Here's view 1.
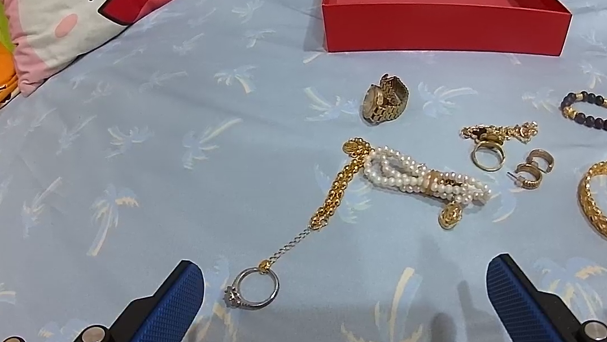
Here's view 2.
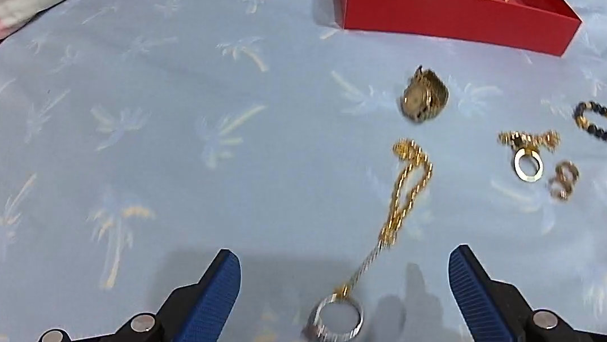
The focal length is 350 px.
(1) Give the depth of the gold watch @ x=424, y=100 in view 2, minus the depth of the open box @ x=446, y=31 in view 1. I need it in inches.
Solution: -3.4
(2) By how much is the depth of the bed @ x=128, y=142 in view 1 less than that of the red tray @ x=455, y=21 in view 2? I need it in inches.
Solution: 1.6
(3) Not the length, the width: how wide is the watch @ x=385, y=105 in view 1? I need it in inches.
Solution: 1.1
